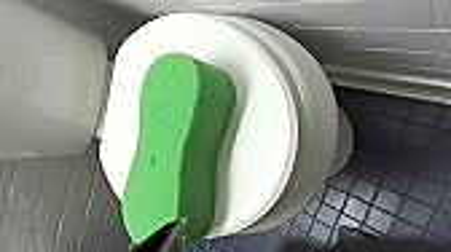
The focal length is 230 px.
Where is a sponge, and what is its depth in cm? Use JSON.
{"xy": [186, 103], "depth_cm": 25.5}
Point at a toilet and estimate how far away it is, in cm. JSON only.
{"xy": [288, 146], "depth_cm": 23.4}
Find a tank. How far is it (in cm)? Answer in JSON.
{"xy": [52, 54], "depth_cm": 53.7}
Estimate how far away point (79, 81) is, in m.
0.580
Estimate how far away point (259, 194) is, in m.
0.248
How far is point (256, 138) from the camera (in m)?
0.259
